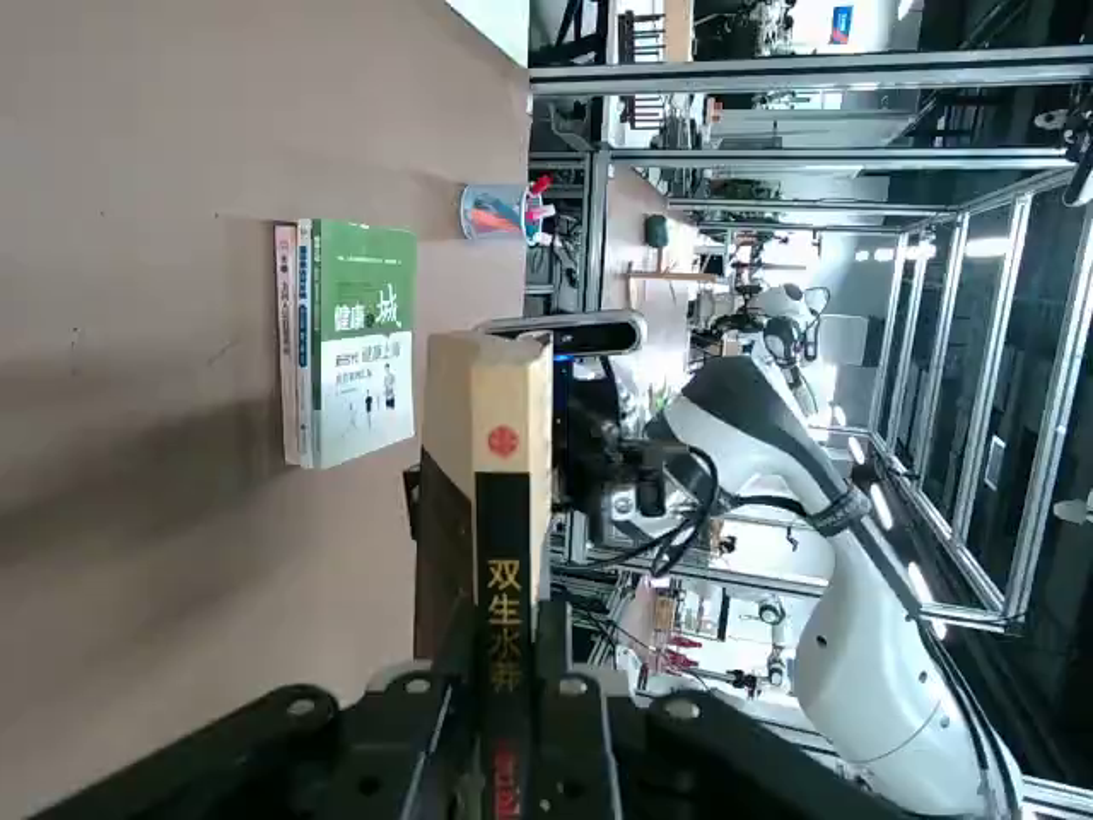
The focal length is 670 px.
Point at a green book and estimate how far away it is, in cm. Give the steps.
Position in the image: (362, 263)
Edge pixels: (364, 226), (364, 453)
Size in pixels = 453 - 226 = 227 px
True size: about 23.6 cm
Distance from the camera = focal length * true size / size in pixels = 670 * 23.6 / 227 = 69.7 cm
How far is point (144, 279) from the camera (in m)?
0.484
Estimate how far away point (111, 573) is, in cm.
48.4
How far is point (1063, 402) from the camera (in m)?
1.645
